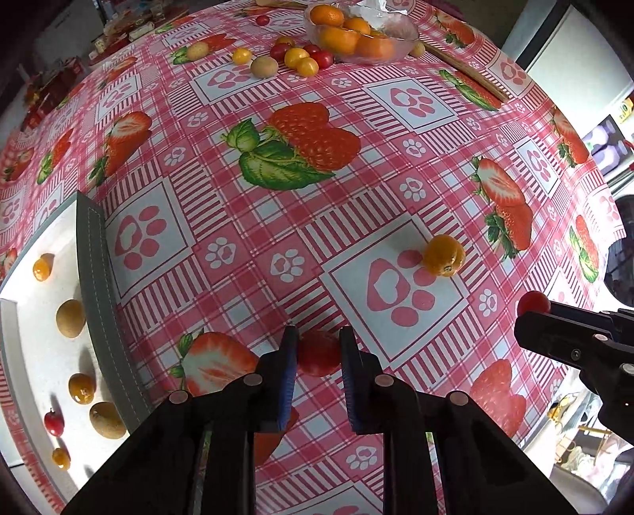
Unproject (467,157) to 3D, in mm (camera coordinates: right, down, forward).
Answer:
(126, -96, 165)

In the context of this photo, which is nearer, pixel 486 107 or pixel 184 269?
pixel 184 269

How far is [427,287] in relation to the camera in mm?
139

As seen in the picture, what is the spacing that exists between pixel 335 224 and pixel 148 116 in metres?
0.214

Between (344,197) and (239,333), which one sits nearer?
(239,333)

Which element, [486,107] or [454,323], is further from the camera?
[486,107]

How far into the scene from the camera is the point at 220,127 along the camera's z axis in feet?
0.511

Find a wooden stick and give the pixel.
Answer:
(468,73)

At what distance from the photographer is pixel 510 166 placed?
0.171 meters

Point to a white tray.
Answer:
(23,340)

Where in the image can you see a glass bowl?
[408, 33]

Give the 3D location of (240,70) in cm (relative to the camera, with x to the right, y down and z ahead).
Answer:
(-8.0, -20.1, 17.5)

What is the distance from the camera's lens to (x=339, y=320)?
0.132m

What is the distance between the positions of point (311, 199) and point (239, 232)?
0.156 ft

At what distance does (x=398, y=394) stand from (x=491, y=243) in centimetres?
14.3

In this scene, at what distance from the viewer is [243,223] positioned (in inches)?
5.52

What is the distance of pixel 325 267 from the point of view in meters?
0.137

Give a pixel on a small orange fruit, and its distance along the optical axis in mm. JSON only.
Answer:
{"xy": [443, 255], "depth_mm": 124}

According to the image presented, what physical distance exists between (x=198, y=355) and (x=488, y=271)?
0.196 m

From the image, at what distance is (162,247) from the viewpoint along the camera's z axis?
0.438ft

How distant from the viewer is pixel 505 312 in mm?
139

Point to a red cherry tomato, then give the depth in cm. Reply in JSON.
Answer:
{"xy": [317, 356], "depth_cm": 11.4}
